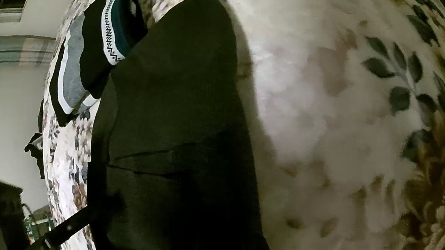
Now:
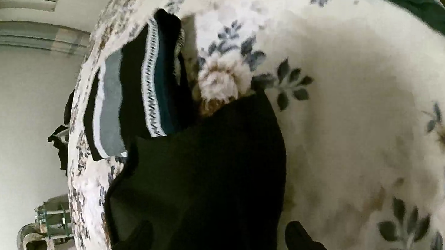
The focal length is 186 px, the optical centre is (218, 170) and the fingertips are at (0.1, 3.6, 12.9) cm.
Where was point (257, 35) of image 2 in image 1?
out of view
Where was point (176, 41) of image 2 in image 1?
out of view
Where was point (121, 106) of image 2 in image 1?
[81, 53]
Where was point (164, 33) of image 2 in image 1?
out of view
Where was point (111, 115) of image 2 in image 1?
[73, 65]
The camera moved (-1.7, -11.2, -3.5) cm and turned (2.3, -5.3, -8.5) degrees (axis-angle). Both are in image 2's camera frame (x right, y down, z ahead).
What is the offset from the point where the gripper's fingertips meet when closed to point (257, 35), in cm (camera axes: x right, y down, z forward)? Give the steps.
Match in image 1: out of view, so can't triangulate
Depth ~ 18.1 cm
Right of the camera ~ 4.8 cm
Down from the camera ~ -16.5 cm
From the fingertips = (right, down, depth) - fingertips = (4.8, -16.5, 18.1) - (0.1, 3.6, 12.9) = (4.7, -20.1, 5.2) cm
Between the fingers? no
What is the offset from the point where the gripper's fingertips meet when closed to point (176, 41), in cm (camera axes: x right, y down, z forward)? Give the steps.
Match in image 1: out of view, so can't triangulate
Depth ~ 21.8 cm
Right of the camera ~ -6.2 cm
Down from the camera ~ -18.8 cm
From the fingertips = (right, down, depth) - fingertips = (-6.2, -18.8, 21.8) - (0.1, 3.6, 12.9) = (-6.3, -22.4, 8.9) cm
Between the fingers? no
